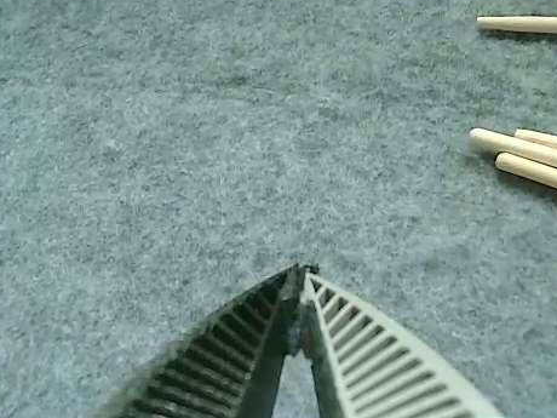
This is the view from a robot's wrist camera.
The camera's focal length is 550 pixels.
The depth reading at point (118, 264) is 8.0 inches.
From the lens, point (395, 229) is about 6.9 inches away.
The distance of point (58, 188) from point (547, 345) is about 7.3 inches.
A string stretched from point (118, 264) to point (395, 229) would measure 4.0 inches.
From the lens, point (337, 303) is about 4.5 inches away.
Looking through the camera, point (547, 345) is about 5.8 inches away.
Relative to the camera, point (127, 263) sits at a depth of 8.0 inches.
